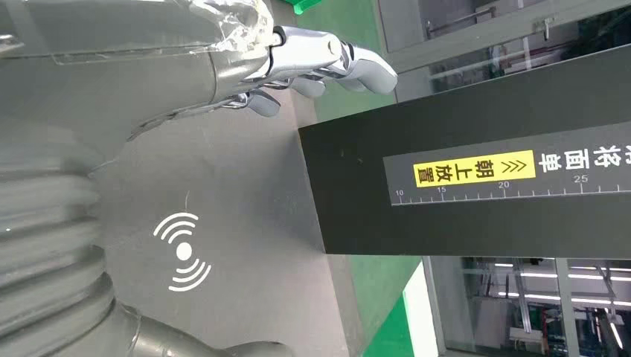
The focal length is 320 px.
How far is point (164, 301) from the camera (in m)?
0.21
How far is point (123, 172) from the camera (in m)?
0.20
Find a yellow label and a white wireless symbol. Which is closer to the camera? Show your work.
Yellow label: pixel (507, 166), depth ≈ 25.5 cm
White wireless symbol: pixel (184, 249), depth ≈ 22.6 cm
Comparison: 22.6 < 25.5
Closer to the camera: white wireless symbol
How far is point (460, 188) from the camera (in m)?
0.28
